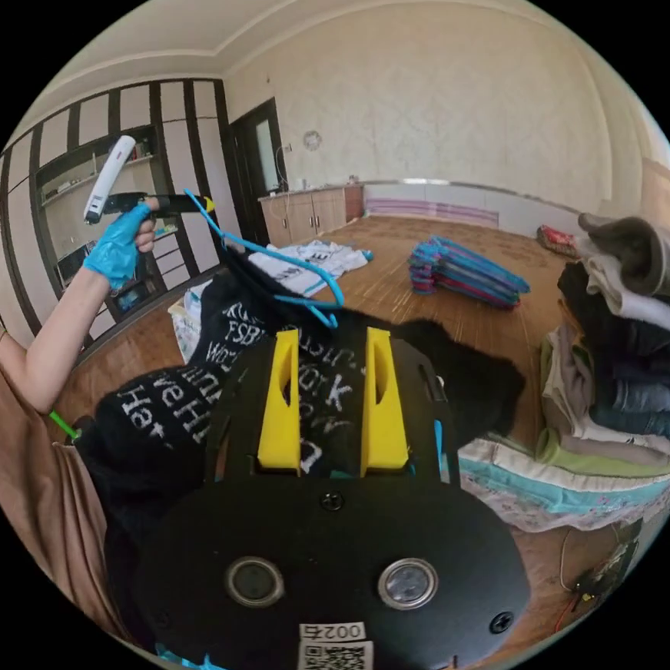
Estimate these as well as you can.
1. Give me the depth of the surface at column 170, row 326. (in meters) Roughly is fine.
1.91
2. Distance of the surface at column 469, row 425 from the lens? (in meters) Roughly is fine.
0.26
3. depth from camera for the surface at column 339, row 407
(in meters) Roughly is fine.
0.34
